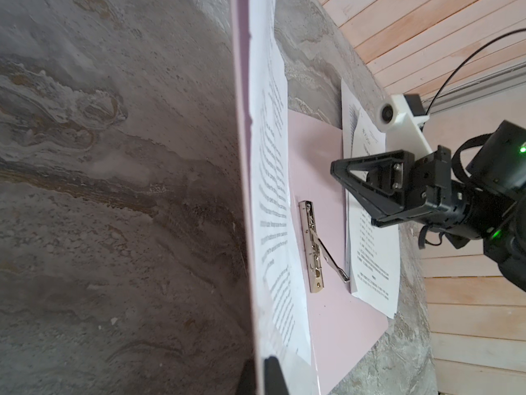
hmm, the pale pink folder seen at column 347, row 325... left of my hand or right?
Confirmed: right.

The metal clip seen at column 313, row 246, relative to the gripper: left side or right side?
Easy: right.

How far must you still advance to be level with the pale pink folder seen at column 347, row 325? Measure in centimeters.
The pale pink folder seen at column 347, row 325: 20.2 cm.

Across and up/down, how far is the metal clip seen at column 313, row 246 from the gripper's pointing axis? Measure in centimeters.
Go 6.6 cm right and 8.9 cm down.

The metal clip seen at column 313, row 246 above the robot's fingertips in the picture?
Yes.

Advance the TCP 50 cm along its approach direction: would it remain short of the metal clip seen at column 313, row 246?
no

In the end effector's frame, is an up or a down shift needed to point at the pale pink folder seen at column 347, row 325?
Move the gripper down.

